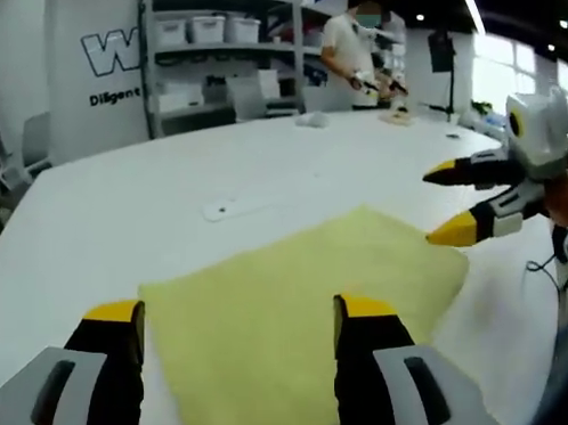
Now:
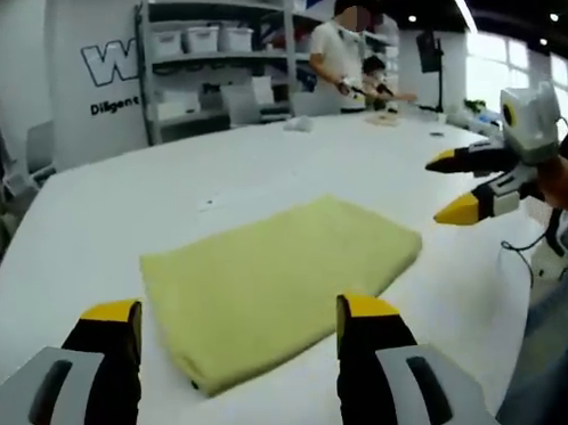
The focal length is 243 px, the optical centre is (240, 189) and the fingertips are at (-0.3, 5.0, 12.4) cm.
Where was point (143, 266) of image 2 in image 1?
[143, 294]
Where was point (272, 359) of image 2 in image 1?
out of view
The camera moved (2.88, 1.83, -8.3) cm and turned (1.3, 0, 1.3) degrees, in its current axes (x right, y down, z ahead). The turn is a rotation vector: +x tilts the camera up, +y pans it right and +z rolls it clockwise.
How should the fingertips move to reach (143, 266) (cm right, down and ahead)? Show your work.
Match in image 1: (143, 294)
Lens distortion: too large to triangulate
Depth by eye ~ 31.0 cm
Right of the camera ~ -13.6 cm
Down from the camera ~ 10.8 cm
Offset = (right, down, depth) - fingertips = (-13.6, 10.8, 31.0) - (-0.3, 5.0, 12.4) = (-13.3, 5.8, 18.6) cm
Between the fingers? no
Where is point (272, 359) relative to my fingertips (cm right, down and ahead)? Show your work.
Match in image 1: out of view, so can't triangulate
Depth by eye ~ 18.2 cm
Right of the camera ~ 2.9 cm
Down from the camera ~ 15.7 cm
Offset = (right, down, depth) - fingertips = (2.9, 15.7, 18.2) - (-0.3, 5.0, 12.4) = (3.2, 10.7, 5.8) cm
Between the fingers? no
